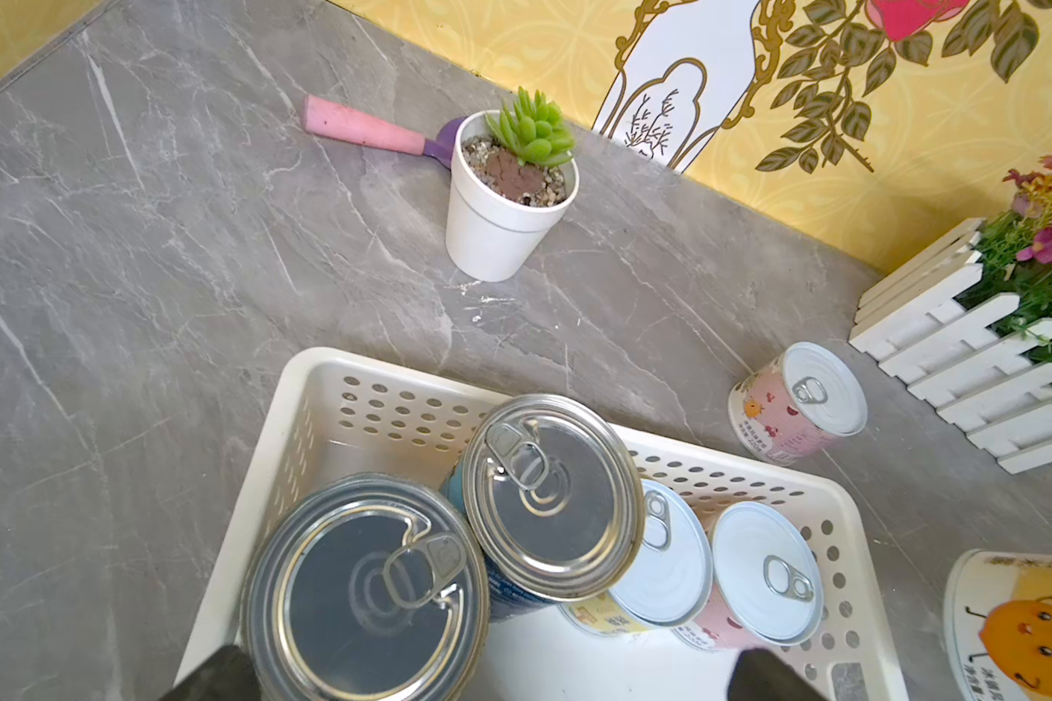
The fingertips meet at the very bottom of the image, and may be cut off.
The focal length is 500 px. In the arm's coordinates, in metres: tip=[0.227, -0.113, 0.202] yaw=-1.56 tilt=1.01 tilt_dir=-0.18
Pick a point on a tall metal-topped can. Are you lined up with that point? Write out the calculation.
Tall metal-topped can: at (543, 482)
Where the gripper would land, going straight down: (405, 683)
Gap right in the picture: about 0.055 m
Gap up in the picture: about 0.073 m
Picture right, in the arm's axes = (cos(yaw), sin(yaw)) = (cos(-1.56), sin(-1.56)) = (0.011, -1.000)
Picture up, in the arm's axes = (-sin(yaw), cos(yaw)) = (1.000, 0.011)
Move = gap right * picture right + gap up * picture up = 0.055 * (0.011, -1.000) + 0.073 * (1.000, 0.011) = (0.074, -0.054) m
Goal = tip + move = (0.227, -0.113) + (0.074, -0.054) = (0.301, -0.167) m
Distance to move = sqrt(0.074^2 + (-0.054)^2) = 0.092 m
Lined up (within 0.02 m)? 0.092 >= 0.02, so no
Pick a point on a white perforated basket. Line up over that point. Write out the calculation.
White perforated basket: at (359, 413)
Where the gripper would land, going straight down: (405, 683)
Gap right in the picture: about -0.026 m
Gap up in the picture: about 0.125 m
Picture right, in the arm's axes = (cos(yaw), sin(yaw)) = (cos(-1.56), sin(-1.56)) = (0.011, -1.000)
Picture up, in the arm's axes = (-sin(yaw), cos(yaw)) = (1.000, 0.011)
Move = gap right * picture right + gap up * picture up = -0.026 * (0.011, -1.000) + 0.125 * (1.000, 0.011) = (0.125, 0.027) m
Goal = tip + move = (0.227, -0.113) + (0.125, 0.027) = (0.352, -0.086) m
Distance to move = sqrt(0.125^2 + 0.027^2) = 0.128 m
Lined up to begin with (within 0.02 m)? 0.128 >= 0.02, so no
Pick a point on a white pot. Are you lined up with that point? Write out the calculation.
White pot: at (498, 230)
Where the gripper would land, going straight down: (405, 683)
Gap right in the picture: about 0.052 m
Gap up in the picture: about 0.261 m
Picture right, in the arm's axes = (cos(yaw), sin(yaw)) = (cos(-1.56), sin(-1.56)) = (0.011, -1.000)
Picture up, in the arm's axes = (-sin(yaw), cos(yaw)) = (1.000, 0.011)
Move = gap right * picture right + gap up * picture up = 0.052 * (0.011, -1.000) + 0.261 * (1.000, 0.011) = (0.262, -0.049) m
Goal = tip + move = (0.227, -0.113) + (0.262, -0.049) = (0.489, -0.162) m
Distance to move = sqrt(0.262^2 + (-0.049)^2) = 0.267 m
Lined up (within 0.02 m)? 0.267 >= 0.02, so no
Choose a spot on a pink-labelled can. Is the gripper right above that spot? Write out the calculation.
Pink-labelled can: at (797, 403)
Where the gripper would land, going straight down: (405, 683)
Gap right in the picture: about 0.283 m
Gap up in the picture: about 0.171 m
Picture right, in the arm's axes = (cos(yaw), sin(yaw)) = (cos(-1.56), sin(-1.56)) = (0.011, -1.000)
Picture up, in the arm's axes = (-sin(yaw), cos(yaw)) = (1.000, 0.011)
Move = gap right * picture right + gap up * picture up = 0.283 * (0.011, -1.000) + 0.171 * (1.000, 0.011) = (0.174, -0.281) m
Goal = tip + move = (0.227, -0.113) + (0.174, -0.281) = (0.401, -0.394) m
Distance to move = sqrt(0.174^2 + (-0.281)^2) = 0.331 m
Lined up (within 0.02 m)? 0.331 >= 0.02, so no
